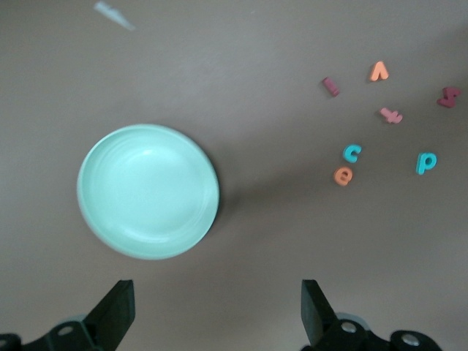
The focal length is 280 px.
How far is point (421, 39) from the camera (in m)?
0.38
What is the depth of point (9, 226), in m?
0.43
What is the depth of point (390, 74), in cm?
39.2
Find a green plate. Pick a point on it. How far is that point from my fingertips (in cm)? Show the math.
Where the fingertips would meet: at (218, 285), depth ≈ 16.4 cm
Green plate: at (148, 186), depth ≈ 41.5 cm
Forward = object depth − fingertip depth = 41.5 − 16.4 = 25.1 cm
Right of the fingertips ≈ -11.8 cm
Down from the fingertips ≈ -5.0 cm
Total distance = √(forward² + right² + down²) = √(25.1² + (-11.8)² + (-5.0)²) = 28.2 cm
